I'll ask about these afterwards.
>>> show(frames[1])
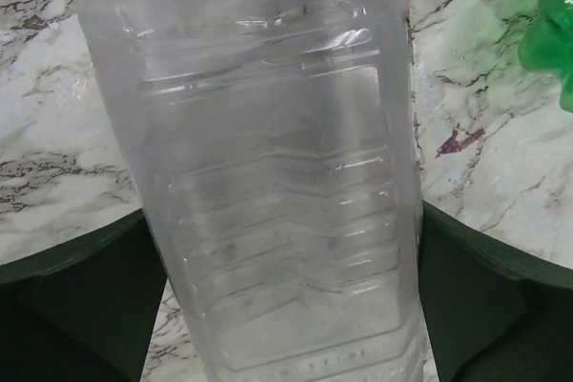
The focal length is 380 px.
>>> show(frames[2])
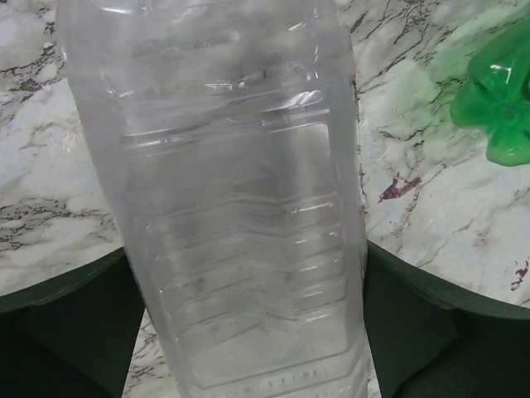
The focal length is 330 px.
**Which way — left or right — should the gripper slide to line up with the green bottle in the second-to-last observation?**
Right

